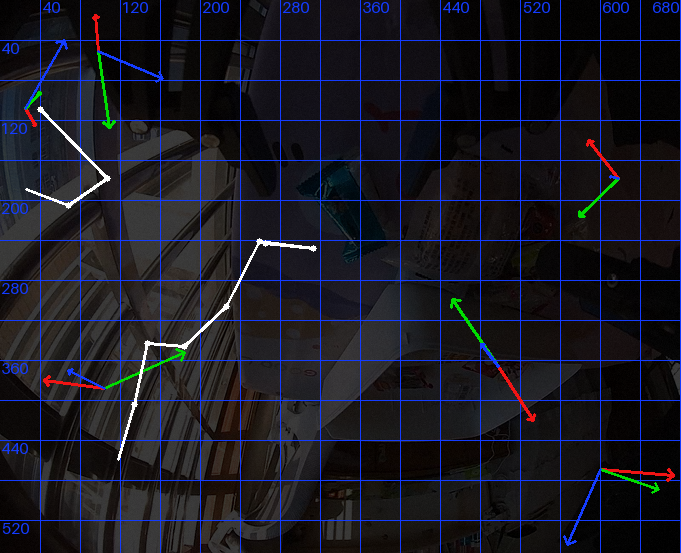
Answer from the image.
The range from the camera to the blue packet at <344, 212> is 18.1 cm.
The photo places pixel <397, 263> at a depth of 20.0 cm.
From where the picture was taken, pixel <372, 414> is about 34.6 cm away.
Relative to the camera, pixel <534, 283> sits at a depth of 20.4 cm.
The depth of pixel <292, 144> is 17.5 cm.
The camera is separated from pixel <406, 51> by 13.0 cm.
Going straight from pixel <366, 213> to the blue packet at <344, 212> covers 1.6 cm.
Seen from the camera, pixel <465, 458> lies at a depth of 88.0 cm.
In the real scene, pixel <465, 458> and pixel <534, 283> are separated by 123.5 cm, point to point.
